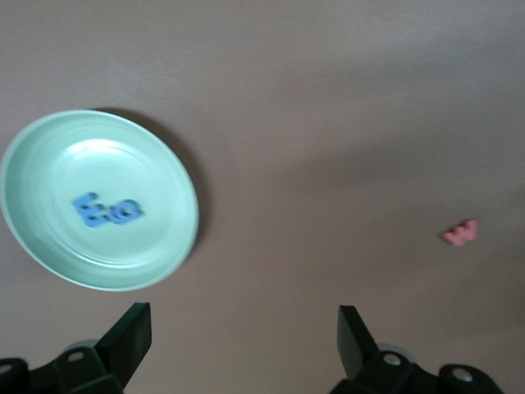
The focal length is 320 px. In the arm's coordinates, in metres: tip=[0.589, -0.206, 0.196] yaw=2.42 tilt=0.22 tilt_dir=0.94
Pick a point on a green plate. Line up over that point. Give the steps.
Green plate: pixel (99, 199)
Spot straight below the gripper: (251, 201)
Error right in the image ≈ -0.167 m
Error up in the image ≈ 0.008 m
Image right, in the arm's axes = (cos(yaw), sin(yaw)) = (cos(2.42), sin(2.42)) = (-0.751, 0.661)
Image up, in the arm's axes = (-sin(yaw), cos(yaw)) = (-0.661, -0.751)
Move = error right · image right + error up · image up = -0.167 · (-0.751, 0.661) + 0.008 · (-0.661, -0.751) = (0.120, -0.116) m
Goal = tip + move = (0.589, -0.206) + (0.120, -0.116) = (0.709, -0.322) m
Length of the move = √(0.120² + (-0.116)²) = 0.167 m
Lined up before the move (within 0.02 m)? 0.167 ≥ 0.02, so no
